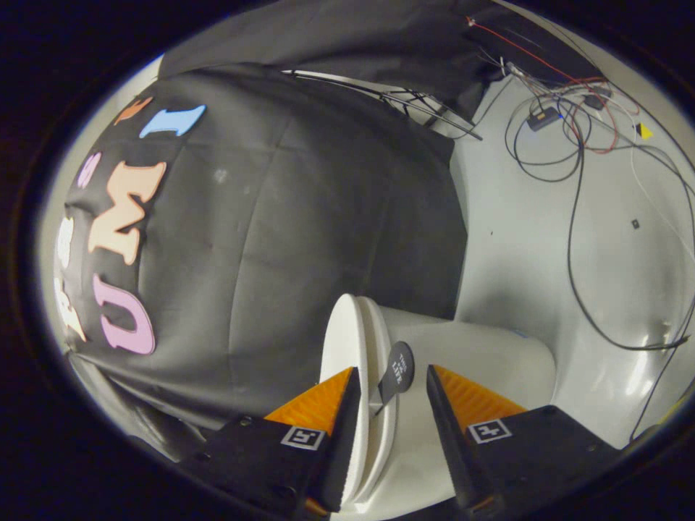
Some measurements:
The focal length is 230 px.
ok so the spot at (438, 142) and the spot at (491, 396), which one is further away from the camera in this shot
The spot at (438, 142)
ok so the spot at (593, 281) and the spot at (249, 352), which one is further away from the camera in this shot
The spot at (249, 352)
ok so the spot at (320, 301) and the spot at (534, 262), which one is further away from the camera in this shot
The spot at (320, 301)
Where along the depth axis is the spot at (238, 185), counting from the camera?
21.2 inches
How far is the spot at (249, 352) located from the spot at (491, 396)?
25.7 inches
